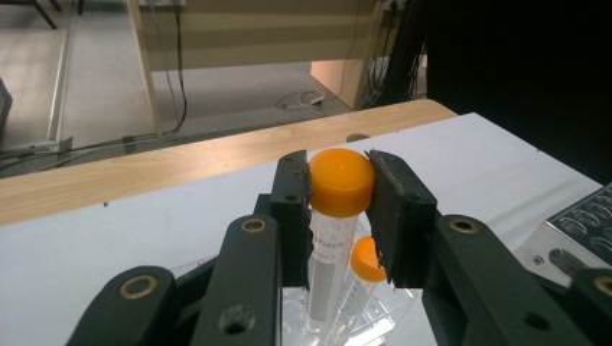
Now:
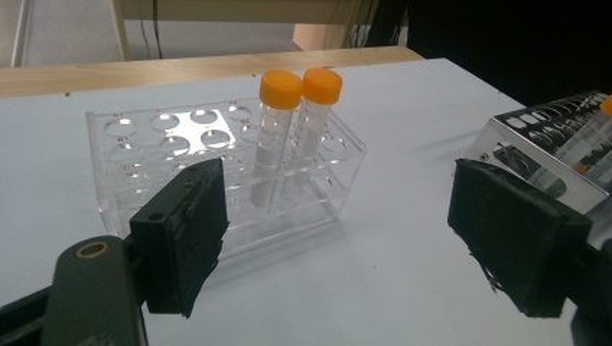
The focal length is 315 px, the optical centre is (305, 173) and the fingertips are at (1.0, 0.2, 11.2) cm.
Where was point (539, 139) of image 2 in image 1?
[603, 248]
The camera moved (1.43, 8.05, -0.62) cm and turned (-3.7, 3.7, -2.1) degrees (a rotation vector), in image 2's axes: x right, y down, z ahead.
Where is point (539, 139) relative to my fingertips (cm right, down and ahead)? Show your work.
Same point in image 1: (603, 248)
Lens distortion: small
Corrected for the turn = (603, 248) rotated by (3.7, -3.7, 2.1) degrees = (561, 233)
Parallax in y = 233 - 139 = 94 px
Pixels from centre = 233 - 173 = 60 px
Depth = (focal length * move down - pixels from centre * move ahead) / parallax = (315 * 8.05 - 60 * (-0.62)) / 94 = (2535.75 - (-37.2)) / 94 = 2572.95 / 94 = 27.4 cm
Right of the camera: about 20.6 cm
Down from the camera: about -3.0 cm
Offset = (right, down, depth) - fingertips = (20.6, -3.0, 27.4) - (1.0, 0.2, 11.2) = (19.6, -3.2, 16.2) cm
If I closed now, would that point be between the fingertips? no
